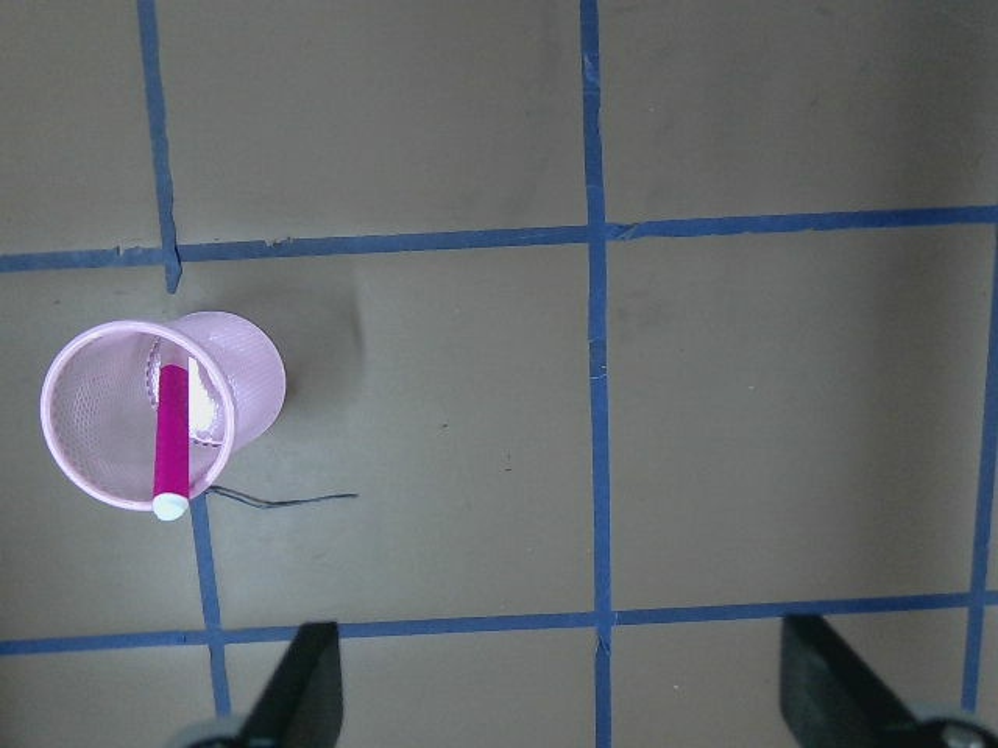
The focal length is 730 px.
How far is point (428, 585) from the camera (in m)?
0.457
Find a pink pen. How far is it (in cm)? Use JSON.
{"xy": [172, 479], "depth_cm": 33.4}
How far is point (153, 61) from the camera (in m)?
0.403
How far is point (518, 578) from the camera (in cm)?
45.6
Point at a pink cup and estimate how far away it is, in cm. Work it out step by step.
Location: (102, 381)
Opposite edges: (43, 425), (282, 400)
Size in the image = √((282 - 43)² + (425 - 400)²) = 240 px
True size ≈ 12.1 cm
Distance = focal length × true size / size in the image = 730 × 12.1 / 240 = 36.8 cm
